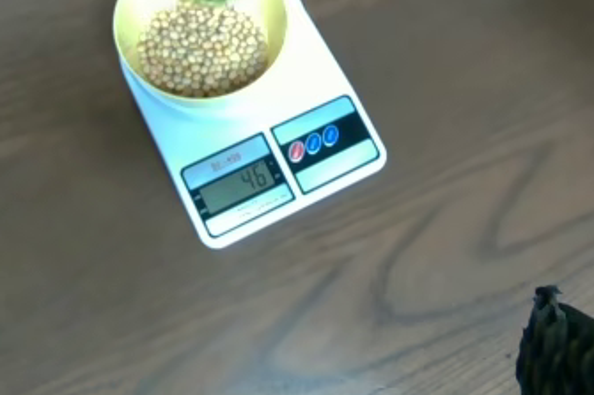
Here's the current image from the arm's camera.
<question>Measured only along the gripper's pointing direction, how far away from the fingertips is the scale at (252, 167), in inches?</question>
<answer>Around 11.6 in to go.</answer>
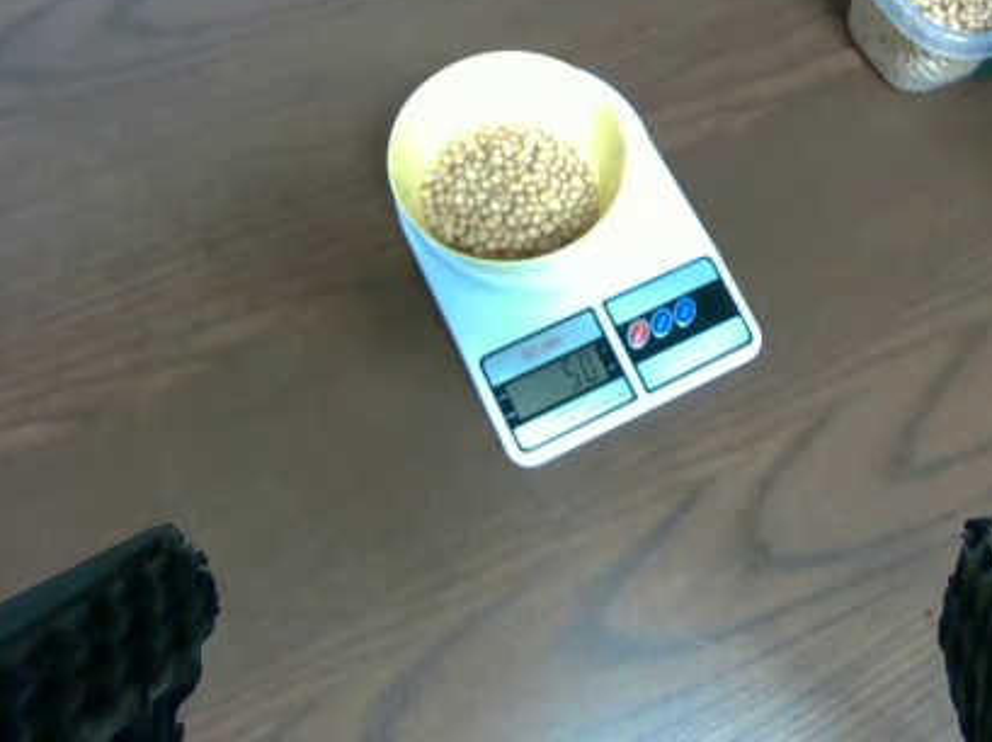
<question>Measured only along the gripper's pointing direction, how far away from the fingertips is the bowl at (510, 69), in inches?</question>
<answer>Around 13.7 in to go.</answer>
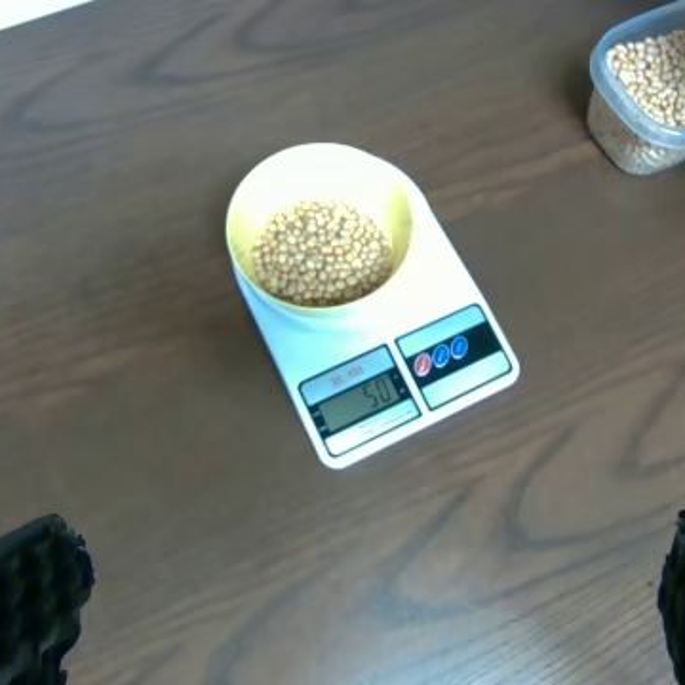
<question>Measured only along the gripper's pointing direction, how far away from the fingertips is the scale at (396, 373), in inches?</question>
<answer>Around 11.8 in to go.</answer>
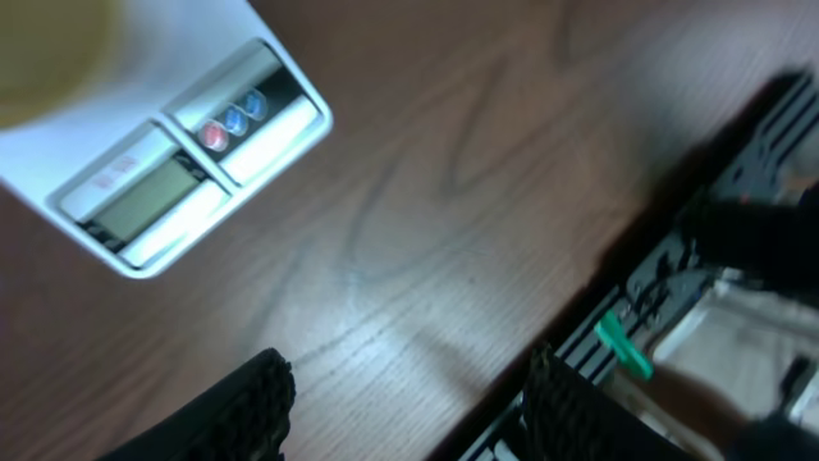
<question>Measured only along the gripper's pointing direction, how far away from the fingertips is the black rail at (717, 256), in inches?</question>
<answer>Around 9.1 in to go.</answer>
